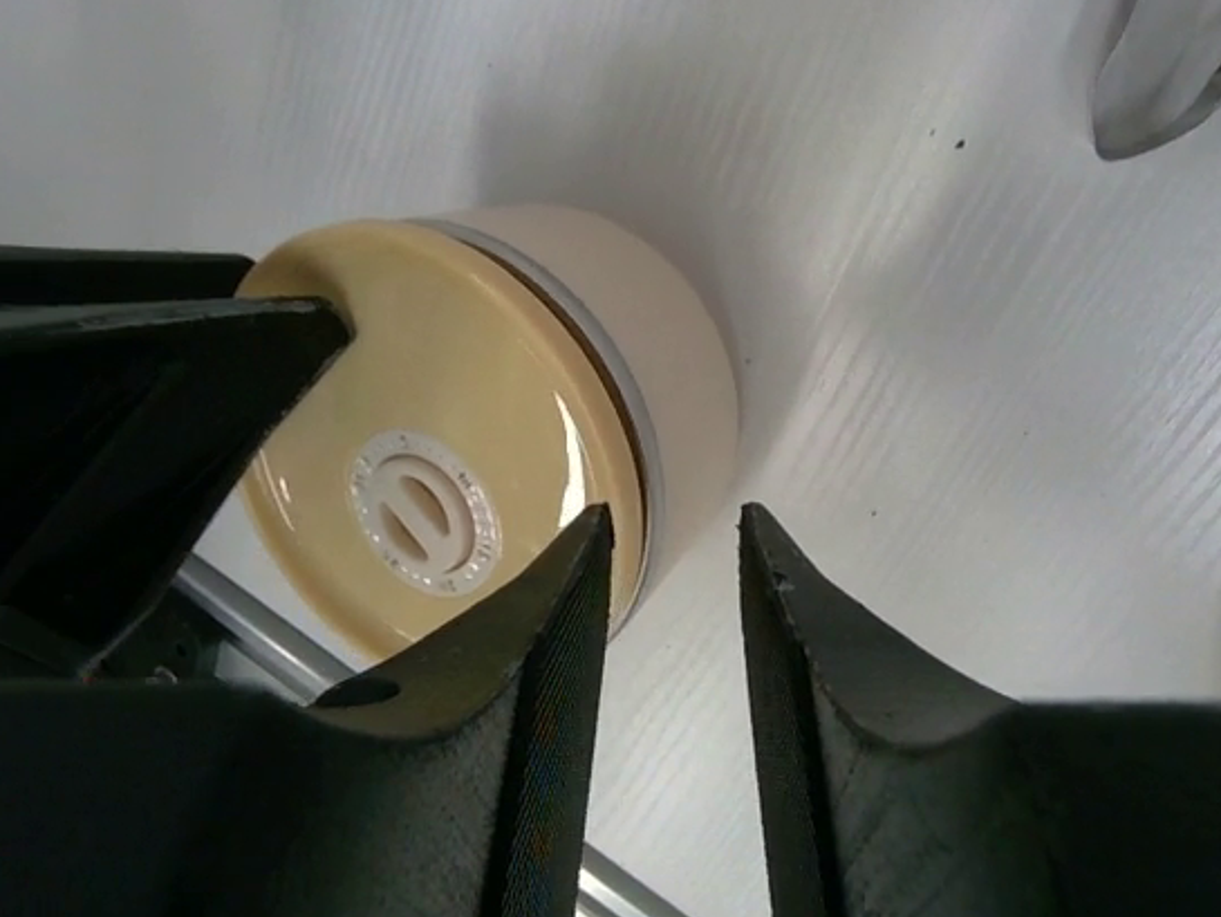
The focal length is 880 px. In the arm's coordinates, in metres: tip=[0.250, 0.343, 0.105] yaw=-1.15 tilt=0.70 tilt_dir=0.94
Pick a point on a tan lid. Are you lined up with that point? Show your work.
Tan lid: pixel (460, 433)
Where the gripper would land if it went straight down: (808, 388)
Offset right in the image ≈ -0.058 m
Offset up in the image ≈ 0.001 m
Image right, in the arm's axes = (cos(yaw), sin(yaw)) = (cos(-1.15), sin(-1.15)) = (0.408, -0.913)
Image up, in the arm's axes = (-sin(yaw), cos(yaw)) = (0.913, 0.408)
Move = offset right × image right + offset up × image up = -0.058 × (0.408, -0.913) + 0.001 × (0.913, 0.408) = (-0.023, 0.053) m
Target = tip + move = (0.250, 0.343) + (-0.023, 0.053) = (0.227, 0.396) m
Length of the move = √((-0.023)² + 0.053²) = 0.058 m
Lined up (within 0.02 m)? 0.058 ≥ 0.02, so no
